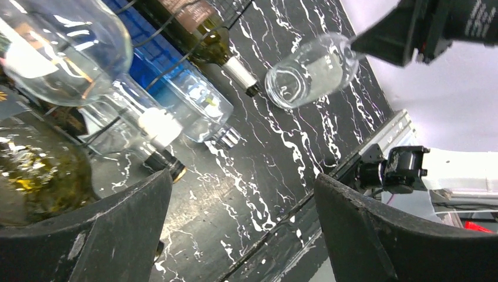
0.08 meters forward along the gripper axis — would that still leave it short of the cap at pixel <161, 161>?
=> Yes
0.5 meters forward along the gripper axis — would that still leave it short of the wine bottle at pixel <198, 22>?
=> No
Is the wine bottle at pixel <198, 22> to your left, gripper-wise?
=> Yes
Is the cap at pixel <161, 161> right of the gripper or left of it?
=> Left
